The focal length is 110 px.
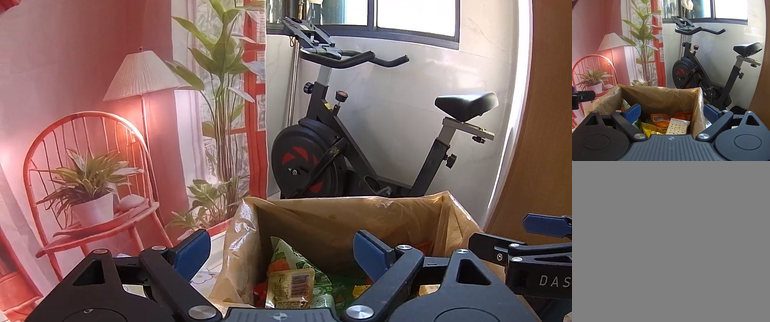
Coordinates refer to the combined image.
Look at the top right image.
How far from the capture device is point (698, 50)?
4.508 ft

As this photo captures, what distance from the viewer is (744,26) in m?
0.755

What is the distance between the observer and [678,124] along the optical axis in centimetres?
26.7

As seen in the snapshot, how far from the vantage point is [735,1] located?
80.8 centimetres

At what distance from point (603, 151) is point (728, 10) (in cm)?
143.3

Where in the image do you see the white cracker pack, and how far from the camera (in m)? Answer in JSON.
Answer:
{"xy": [678, 126], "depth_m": 0.261}

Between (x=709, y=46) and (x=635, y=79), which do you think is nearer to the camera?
(x=635, y=79)

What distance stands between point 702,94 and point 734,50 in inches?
25.25

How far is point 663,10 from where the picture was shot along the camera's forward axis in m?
1.382

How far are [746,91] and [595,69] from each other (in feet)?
4.702

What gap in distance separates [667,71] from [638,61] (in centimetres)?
65.3

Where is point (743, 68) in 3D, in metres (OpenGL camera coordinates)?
(0.728, 0.118, -0.910)

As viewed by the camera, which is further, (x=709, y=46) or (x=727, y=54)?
(x=709, y=46)

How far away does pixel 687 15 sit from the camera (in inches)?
56.20

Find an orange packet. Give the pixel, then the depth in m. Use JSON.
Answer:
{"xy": [663, 118], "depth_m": 0.309}

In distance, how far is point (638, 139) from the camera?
5.4 centimetres

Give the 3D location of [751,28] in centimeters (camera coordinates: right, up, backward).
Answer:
(73.4, 46.8, -69.9)

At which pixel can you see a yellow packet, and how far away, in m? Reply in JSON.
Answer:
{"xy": [653, 130], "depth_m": 0.279}

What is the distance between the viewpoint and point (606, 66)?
768 mm

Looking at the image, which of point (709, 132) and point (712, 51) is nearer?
point (709, 132)
